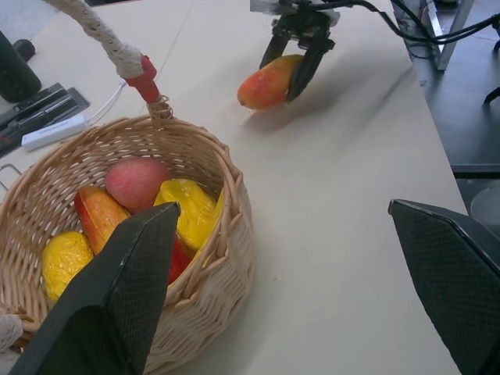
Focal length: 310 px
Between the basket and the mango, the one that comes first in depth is the basket.
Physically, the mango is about 0.07 metres in length.
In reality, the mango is 0.05 metres wide.
